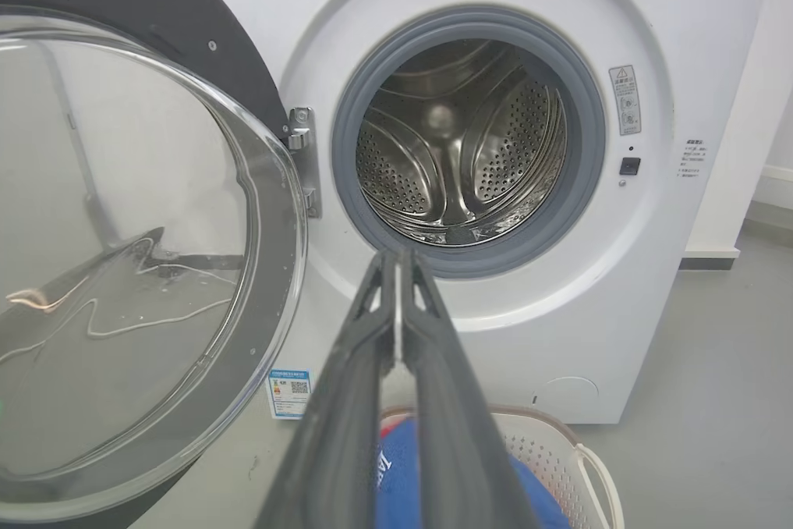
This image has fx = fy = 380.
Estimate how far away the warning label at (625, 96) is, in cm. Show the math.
Physical size ≈ 8.1 cm
Opposite edges: (620, 66), (632, 133)
Apparent size = sqrt((632 - 620)^2 + (133 - 66)^2) = 68 px
Distance = focal length * physical size / apparent size = 380 * 8.1 / 68 = 45.3 cm
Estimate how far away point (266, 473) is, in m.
0.606
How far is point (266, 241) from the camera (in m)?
0.369
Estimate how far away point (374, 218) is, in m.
0.521
